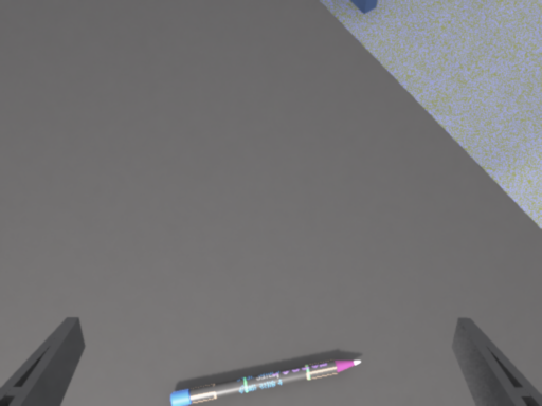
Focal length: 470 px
(1) The pen at [259, 382] to point [214, 67], how far? No need to be exact.
Solution: 0.29 metres
(2) Report the depth value at the pen at [259, 382]. No need to be exact.
Solution: 0.33 metres
(3) Which object lies further away from the lens, point [87, 205] or point [375, 38]?
Solution: Point [375, 38]
